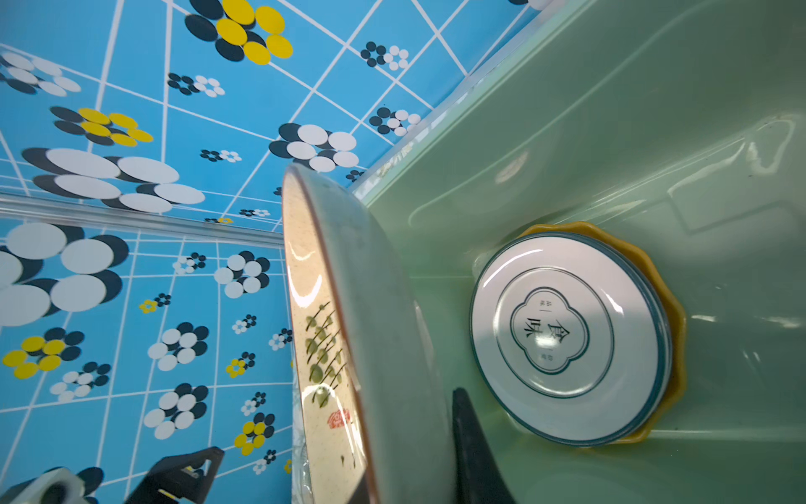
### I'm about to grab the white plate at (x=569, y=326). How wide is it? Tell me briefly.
About 6.9in, judging by the image.

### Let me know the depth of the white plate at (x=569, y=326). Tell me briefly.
10.2in or so.

